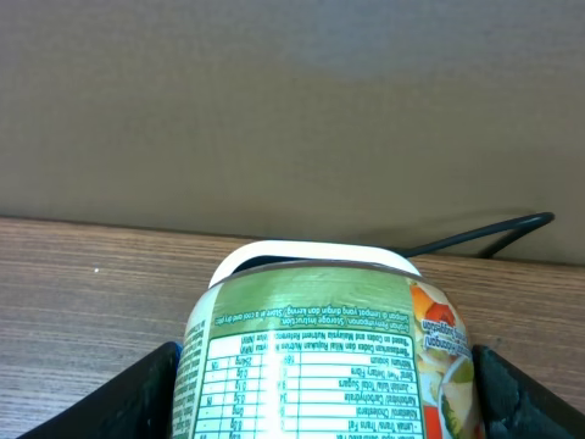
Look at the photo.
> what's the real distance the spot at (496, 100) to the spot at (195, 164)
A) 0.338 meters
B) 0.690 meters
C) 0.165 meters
C)
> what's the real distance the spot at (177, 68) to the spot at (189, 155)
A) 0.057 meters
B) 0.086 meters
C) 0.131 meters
A)
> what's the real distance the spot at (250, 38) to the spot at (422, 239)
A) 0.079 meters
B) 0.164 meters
B)
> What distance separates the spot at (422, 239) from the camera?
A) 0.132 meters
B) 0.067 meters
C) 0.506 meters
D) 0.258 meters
D)
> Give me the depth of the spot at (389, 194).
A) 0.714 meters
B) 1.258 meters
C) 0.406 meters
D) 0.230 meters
D)
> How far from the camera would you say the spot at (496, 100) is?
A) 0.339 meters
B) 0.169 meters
B)
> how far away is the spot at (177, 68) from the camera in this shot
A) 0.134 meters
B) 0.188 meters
B)
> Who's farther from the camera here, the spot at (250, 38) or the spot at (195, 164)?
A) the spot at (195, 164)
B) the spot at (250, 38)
A)
